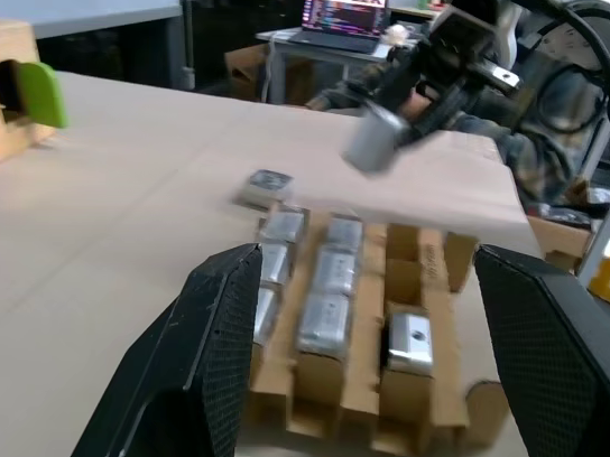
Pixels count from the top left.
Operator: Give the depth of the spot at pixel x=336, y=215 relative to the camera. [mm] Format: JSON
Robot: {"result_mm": 332}
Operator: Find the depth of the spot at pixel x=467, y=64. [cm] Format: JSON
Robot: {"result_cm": 30.3}
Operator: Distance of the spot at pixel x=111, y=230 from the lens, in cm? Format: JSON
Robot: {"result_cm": 40.5}
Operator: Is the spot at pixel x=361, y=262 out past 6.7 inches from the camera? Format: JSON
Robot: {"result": true}
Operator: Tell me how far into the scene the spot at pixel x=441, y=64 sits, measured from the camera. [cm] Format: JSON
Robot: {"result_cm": 31.3}
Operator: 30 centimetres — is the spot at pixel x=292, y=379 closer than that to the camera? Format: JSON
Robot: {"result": true}
